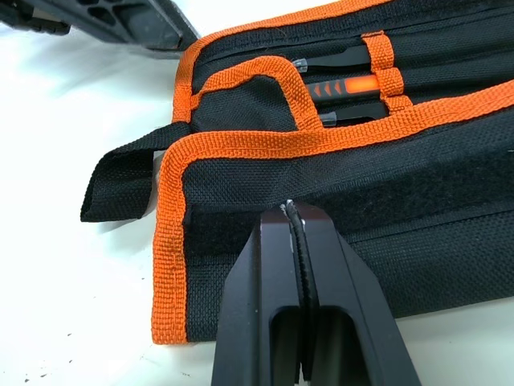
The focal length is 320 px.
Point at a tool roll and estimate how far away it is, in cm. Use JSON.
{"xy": [365, 110], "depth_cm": 13.1}
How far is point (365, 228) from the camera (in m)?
0.10
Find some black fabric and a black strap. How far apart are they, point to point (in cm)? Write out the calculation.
Black fabric: pixel (258, 102), depth ≈ 13.7 cm
Black strap: pixel (118, 190), depth ≈ 12.1 cm
Gap across the image ≈ 6.6 cm
Depth gap = 13.7 − 12.1 = 1.6 cm
Distance = √(gap across the image² + depth gap²) = √(6.6² + 1.6²) = 6.8 cm
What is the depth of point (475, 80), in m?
0.13
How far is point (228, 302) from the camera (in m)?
0.06
